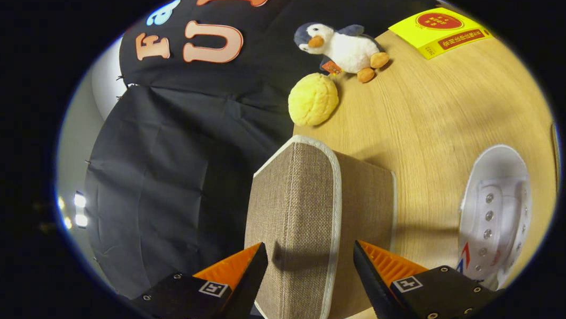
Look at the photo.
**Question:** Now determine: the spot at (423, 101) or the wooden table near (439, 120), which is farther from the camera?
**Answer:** the spot at (423, 101)

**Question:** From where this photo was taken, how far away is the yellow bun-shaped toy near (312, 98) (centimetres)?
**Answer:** 46.5 centimetres

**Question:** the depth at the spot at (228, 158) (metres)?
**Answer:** 0.890 metres

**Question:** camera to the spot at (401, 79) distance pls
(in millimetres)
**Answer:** 259 millimetres

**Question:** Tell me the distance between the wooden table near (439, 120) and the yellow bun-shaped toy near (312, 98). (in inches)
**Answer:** 13.7 inches

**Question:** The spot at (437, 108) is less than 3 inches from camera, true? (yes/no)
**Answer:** no

